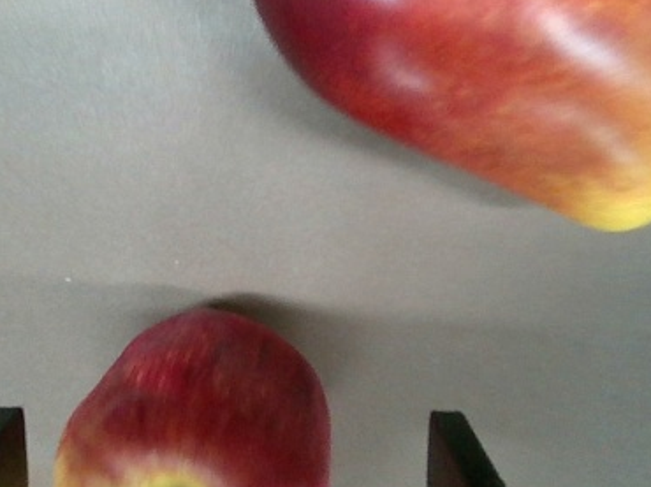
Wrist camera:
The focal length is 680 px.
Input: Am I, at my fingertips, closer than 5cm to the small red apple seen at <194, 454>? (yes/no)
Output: Yes.
